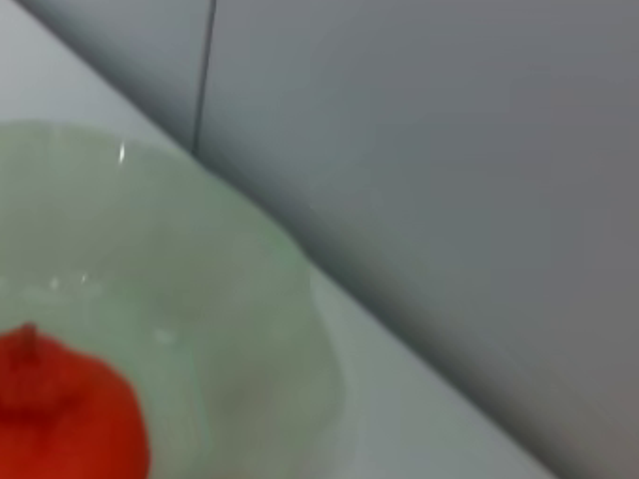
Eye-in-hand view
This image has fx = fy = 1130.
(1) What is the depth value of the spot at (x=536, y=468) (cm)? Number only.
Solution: 46.3
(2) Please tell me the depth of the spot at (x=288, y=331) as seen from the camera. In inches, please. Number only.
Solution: 17.0
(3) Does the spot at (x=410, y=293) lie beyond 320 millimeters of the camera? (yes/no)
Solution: Yes
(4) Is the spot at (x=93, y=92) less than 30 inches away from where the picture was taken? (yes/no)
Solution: Yes
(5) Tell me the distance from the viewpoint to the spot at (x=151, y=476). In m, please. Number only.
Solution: 0.420
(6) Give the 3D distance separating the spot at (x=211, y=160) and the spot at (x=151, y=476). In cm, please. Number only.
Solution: 20.1
